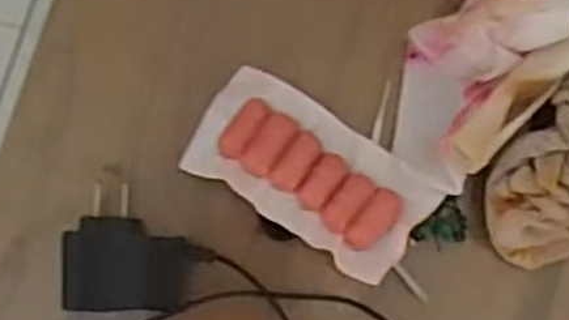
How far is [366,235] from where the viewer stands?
1.450 ft

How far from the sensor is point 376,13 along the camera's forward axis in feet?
1.557

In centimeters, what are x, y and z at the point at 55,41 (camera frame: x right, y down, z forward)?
(-11.5, -6.0, 46.0)

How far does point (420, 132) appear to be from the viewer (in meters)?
0.459

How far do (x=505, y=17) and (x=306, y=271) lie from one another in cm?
15.8

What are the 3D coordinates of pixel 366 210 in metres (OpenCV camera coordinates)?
(0.040, 0.025, 0.443)

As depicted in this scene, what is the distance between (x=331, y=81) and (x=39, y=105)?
149mm

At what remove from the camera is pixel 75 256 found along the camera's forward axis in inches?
16.86

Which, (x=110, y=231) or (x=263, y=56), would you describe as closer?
(x=110, y=231)

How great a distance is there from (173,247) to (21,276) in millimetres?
78

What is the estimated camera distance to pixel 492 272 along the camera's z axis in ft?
1.536

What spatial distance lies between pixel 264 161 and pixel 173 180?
0.172 ft

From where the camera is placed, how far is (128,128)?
0.465 m

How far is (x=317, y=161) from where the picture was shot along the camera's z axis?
44.6cm

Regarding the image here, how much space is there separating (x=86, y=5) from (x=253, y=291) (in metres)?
0.167

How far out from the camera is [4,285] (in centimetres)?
44.7

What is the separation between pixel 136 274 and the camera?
1.420 feet

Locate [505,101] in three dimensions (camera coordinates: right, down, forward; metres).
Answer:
(0.106, -0.028, 0.434)

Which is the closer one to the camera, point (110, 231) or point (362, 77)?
point (110, 231)

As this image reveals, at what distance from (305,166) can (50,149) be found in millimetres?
128
